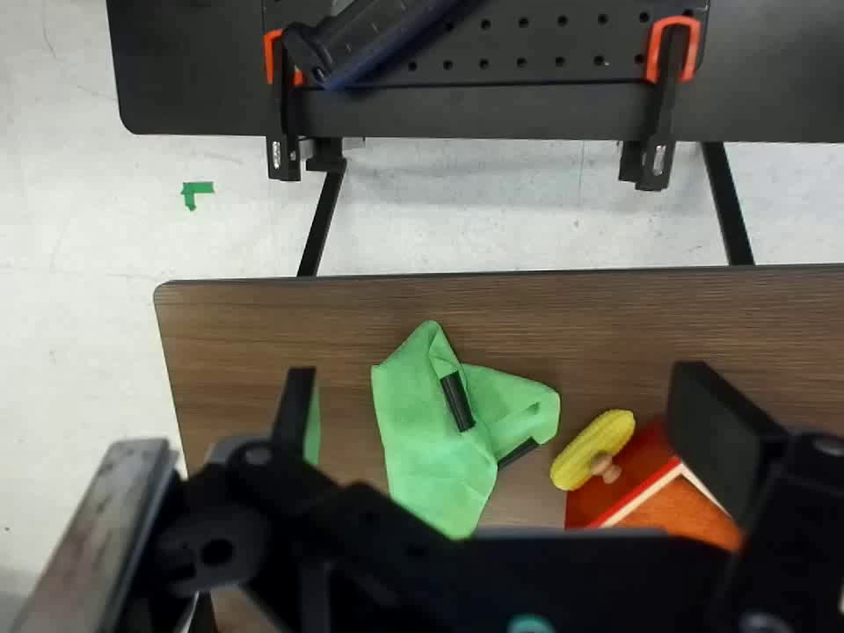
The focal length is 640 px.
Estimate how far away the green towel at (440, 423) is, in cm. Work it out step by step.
True size ~ 14.5 cm
Edges: (371, 378), (505, 465)
Size in pixels = sqrt((505 - 371)**2 + (465 - 378)**2) = 160 px
Depth = focal length * true size / size in pixels = 640 * 14.5 / 160 = 58.0 cm
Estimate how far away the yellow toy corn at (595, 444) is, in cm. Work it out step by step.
True size ~ 9.2 cm
Edges: (554, 485), (630, 411)
Size in pixels = sqrt((630 - 554)**2 + (485 - 411)**2) = 106 px
Depth = focal length * true size / size in pixels = 640 * 9.2 / 106 = 55.5 cm
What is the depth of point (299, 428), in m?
0.12
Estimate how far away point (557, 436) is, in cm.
57.8
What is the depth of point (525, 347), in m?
0.56
